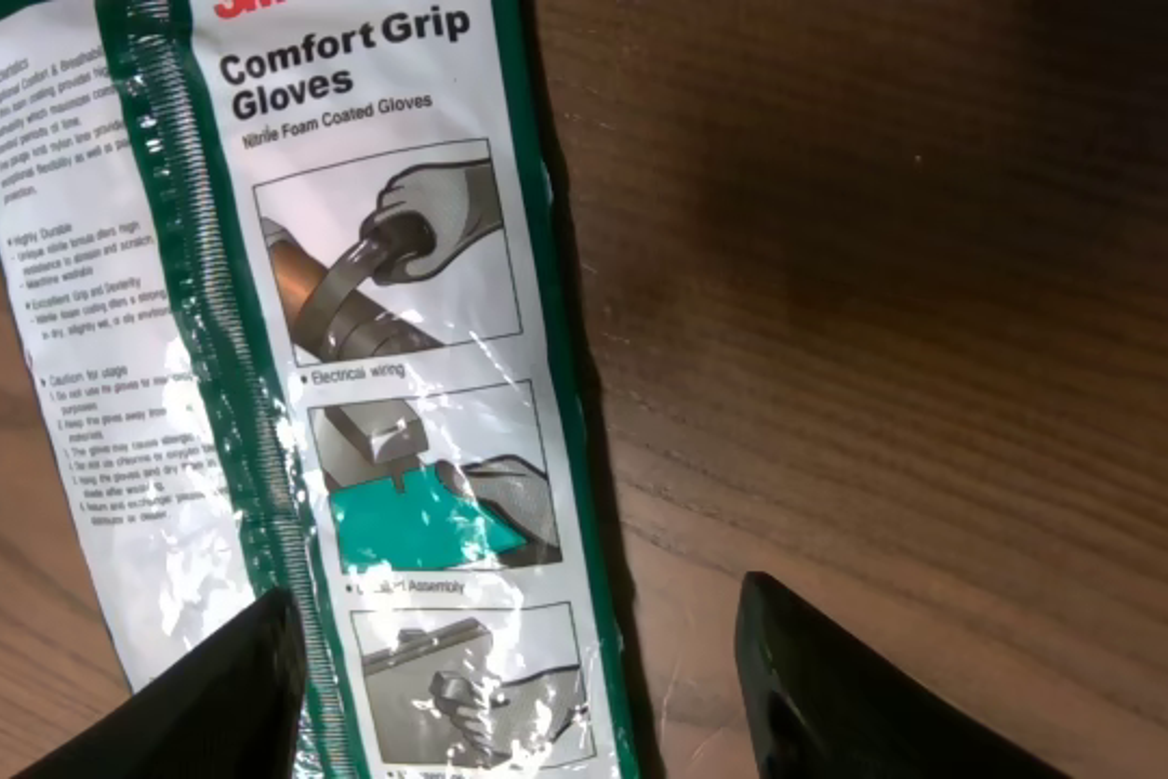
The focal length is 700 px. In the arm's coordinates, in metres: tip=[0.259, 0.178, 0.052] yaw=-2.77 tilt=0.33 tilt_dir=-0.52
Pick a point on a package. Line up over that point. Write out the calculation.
Package: pixel (256, 161)
Going straight down, the gripper lands at: (558, 518)
Offset right in the picture ~ -0.063 m
Offset up in the picture ~ 0.071 m
Picture right, in the arm's axes = (cos(yaw), sin(yaw)) = (cos(-2.77), sin(-2.77)) = (-0.932, -0.363)
Picture up, in the arm's axes = (-sin(yaw), cos(yaw)) = (0.363, -0.932)
Move = offset right * picture right + offset up * picture up = -0.063 * (-0.932, -0.363) + 0.071 * (0.363, -0.932) = (0.084, -0.043) m
New position = tip + move = (0.259, 0.178) + (0.084, -0.043) = (0.343, 0.135) m
Length of the move = sqrt(0.084**2 + (-0.043)**2) = 0.094 m
Lined up before moving (within 0.02 m)? 0.094 >= 0.02, so no
